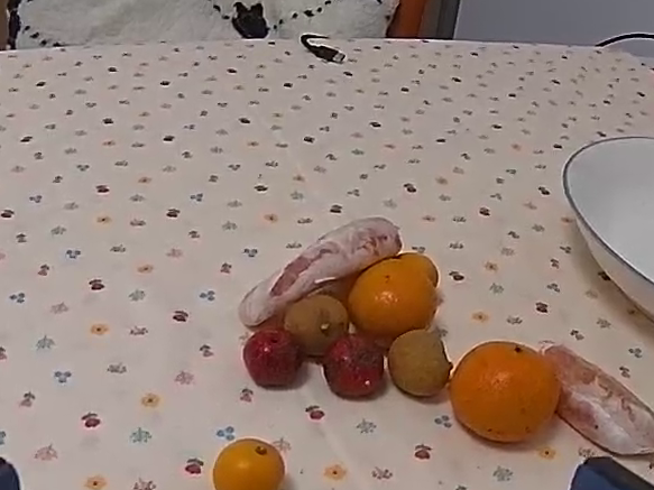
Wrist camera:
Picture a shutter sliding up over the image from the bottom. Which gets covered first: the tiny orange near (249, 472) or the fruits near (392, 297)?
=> The tiny orange.
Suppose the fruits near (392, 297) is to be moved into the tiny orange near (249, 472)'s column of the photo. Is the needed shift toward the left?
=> Yes.
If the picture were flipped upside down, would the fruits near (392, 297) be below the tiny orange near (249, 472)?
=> Yes.
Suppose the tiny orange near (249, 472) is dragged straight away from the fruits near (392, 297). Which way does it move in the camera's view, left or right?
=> Left.
